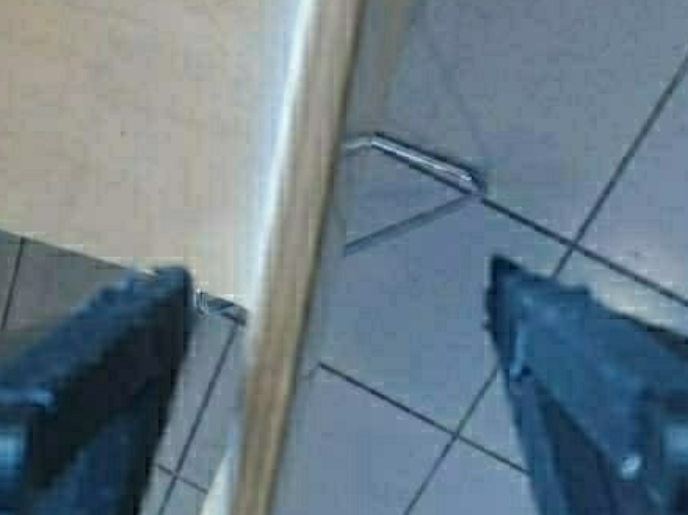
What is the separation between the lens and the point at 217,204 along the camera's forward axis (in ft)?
1.953

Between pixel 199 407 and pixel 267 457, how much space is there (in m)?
1.122

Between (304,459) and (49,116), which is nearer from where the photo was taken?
(49,116)

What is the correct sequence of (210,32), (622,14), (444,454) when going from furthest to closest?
1. (444,454)
2. (622,14)
3. (210,32)

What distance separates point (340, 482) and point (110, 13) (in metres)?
0.824

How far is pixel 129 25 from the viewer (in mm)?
555

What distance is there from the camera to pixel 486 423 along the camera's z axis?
45.45 inches

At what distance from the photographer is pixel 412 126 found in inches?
39.43

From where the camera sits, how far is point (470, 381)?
113.0cm

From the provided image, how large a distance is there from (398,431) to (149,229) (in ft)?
2.127

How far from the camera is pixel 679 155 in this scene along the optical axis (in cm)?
94.7

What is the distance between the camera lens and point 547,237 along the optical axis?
1020 mm

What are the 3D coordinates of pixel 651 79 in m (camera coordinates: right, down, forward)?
(0.284, -0.166, 0.919)

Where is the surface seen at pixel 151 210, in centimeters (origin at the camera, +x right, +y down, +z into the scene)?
(-11.5, -2.8, 60.5)

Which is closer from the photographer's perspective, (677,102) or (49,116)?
(49,116)

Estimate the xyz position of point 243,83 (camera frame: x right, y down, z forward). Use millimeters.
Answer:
(-56, -97, 561)

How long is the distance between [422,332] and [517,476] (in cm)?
22.0

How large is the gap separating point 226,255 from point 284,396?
18.42 inches

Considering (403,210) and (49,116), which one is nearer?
(49,116)

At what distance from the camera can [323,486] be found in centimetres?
126.5

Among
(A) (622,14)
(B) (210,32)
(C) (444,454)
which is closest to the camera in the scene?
(B) (210,32)

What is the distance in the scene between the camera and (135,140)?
58.5cm

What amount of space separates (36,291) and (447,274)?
1.631 ft
